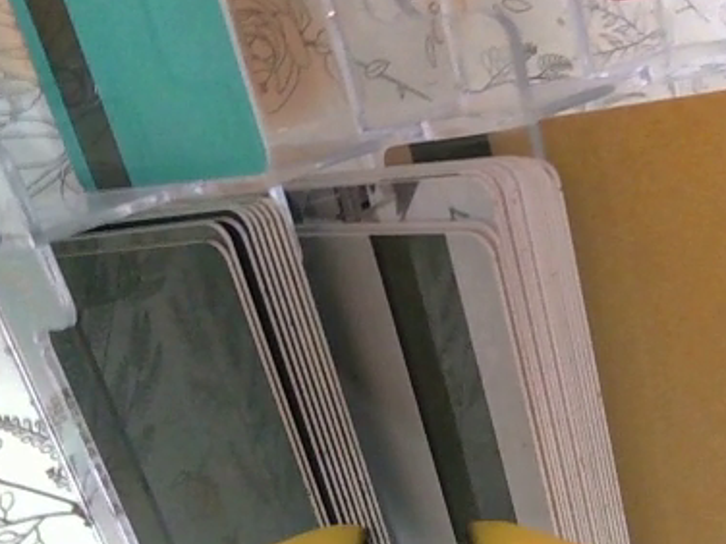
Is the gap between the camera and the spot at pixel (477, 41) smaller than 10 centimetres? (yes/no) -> No
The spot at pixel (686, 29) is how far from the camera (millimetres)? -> About 225 millimetres
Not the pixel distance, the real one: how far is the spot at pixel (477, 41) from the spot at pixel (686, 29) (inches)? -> About 3.4 inches
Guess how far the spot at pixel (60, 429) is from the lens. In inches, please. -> About 5.4 inches
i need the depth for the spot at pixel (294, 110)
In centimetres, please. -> About 15.5 centimetres
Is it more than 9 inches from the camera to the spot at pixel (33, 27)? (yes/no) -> No
